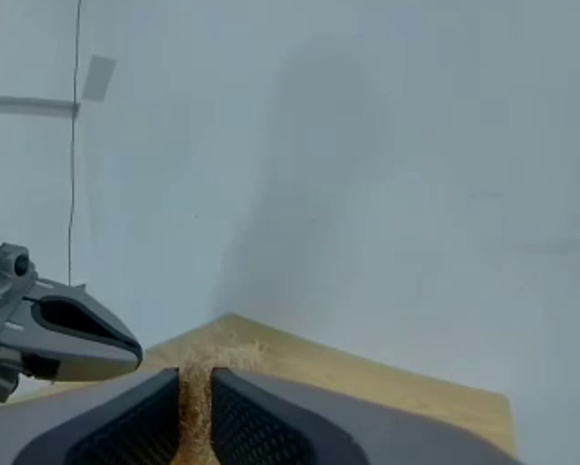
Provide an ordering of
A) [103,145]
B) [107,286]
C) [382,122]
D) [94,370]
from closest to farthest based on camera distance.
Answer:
[94,370] → [382,122] → [103,145] → [107,286]

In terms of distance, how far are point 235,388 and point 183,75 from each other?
0.783 metres

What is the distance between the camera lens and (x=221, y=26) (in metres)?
0.570

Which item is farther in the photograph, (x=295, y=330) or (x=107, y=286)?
(x=107, y=286)

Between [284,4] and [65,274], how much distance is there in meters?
1.170

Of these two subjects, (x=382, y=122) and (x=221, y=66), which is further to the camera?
(x=221, y=66)

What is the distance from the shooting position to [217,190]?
637mm

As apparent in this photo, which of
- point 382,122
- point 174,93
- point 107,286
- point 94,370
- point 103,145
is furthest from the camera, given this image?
point 107,286

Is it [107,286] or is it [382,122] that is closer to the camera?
[382,122]

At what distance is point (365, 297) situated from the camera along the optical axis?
497 mm

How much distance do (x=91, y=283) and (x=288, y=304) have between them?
101.0 cm

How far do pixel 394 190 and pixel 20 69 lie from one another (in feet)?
4.127

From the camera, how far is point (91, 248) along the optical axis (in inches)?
39.49

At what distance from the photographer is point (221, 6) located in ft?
1.835

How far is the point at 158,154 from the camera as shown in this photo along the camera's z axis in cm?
72.7

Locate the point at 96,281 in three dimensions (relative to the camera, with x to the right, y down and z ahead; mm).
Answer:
(-881, 235, 1034)

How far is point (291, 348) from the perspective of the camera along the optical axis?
0.532m

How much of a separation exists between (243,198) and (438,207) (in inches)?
14.99

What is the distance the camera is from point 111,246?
928 mm

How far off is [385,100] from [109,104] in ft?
3.182

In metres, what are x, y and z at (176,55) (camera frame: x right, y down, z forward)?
(-0.290, -0.513, 0.649)

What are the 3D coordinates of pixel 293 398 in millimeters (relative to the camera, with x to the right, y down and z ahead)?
(4, 54, 83)

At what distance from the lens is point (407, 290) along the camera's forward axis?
0.458 m
